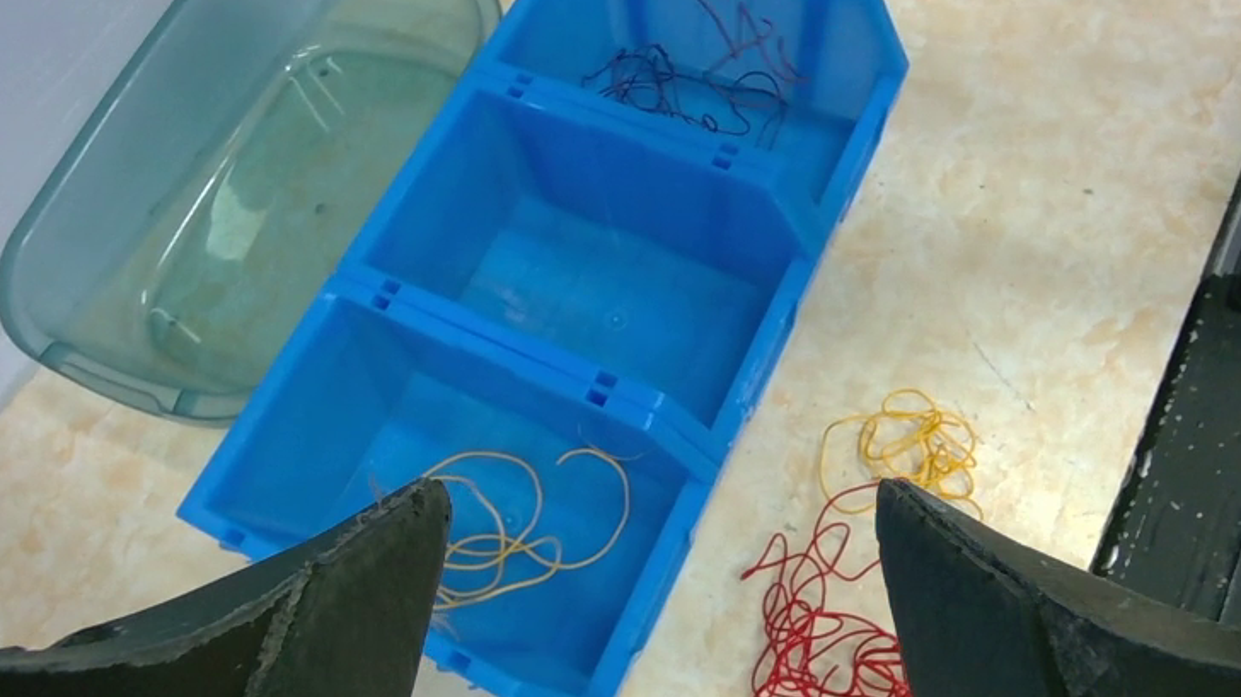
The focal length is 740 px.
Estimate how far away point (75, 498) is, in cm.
50.3
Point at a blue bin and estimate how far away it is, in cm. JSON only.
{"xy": [590, 242], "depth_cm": 52.8}
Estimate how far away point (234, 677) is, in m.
0.075
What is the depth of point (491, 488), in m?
0.476
